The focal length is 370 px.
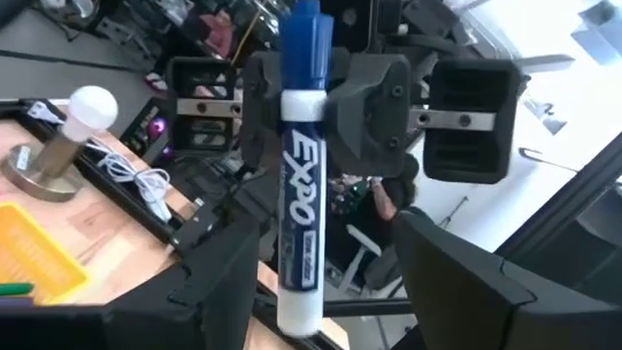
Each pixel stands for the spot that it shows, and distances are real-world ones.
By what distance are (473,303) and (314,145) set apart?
0.240 ft

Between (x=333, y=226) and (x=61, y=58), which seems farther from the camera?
(x=61, y=58)

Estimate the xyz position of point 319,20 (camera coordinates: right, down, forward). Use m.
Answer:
(0.003, -0.050, 0.119)

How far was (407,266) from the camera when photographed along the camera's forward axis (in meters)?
0.098

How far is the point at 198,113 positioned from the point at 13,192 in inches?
14.90

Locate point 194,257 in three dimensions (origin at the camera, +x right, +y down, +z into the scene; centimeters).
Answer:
(-2.4, 1.7, 7.6)

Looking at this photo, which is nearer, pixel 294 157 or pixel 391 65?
pixel 294 157

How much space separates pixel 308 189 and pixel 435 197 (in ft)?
14.103

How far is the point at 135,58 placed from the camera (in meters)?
4.463

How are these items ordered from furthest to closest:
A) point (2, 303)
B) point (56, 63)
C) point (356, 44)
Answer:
point (56, 63)
point (2, 303)
point (356, 44)

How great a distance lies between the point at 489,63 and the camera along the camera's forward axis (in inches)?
7.16

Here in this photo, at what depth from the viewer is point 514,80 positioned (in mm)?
180

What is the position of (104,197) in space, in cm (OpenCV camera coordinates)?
(-32.2, 3.5, 56.5)

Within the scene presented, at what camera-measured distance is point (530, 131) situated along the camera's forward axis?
3.754 meters

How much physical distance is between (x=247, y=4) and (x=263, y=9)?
0.612 ft

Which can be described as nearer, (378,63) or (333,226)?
(378,63)

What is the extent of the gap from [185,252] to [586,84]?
153.71 inches

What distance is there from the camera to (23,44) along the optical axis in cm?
280.4

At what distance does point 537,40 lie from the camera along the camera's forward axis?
3.444m

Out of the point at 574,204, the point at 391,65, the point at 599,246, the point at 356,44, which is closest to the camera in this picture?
the point at 391,65

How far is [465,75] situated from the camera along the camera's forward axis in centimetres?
18.6

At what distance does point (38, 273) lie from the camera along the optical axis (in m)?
0.347

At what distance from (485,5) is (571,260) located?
94.17 inches
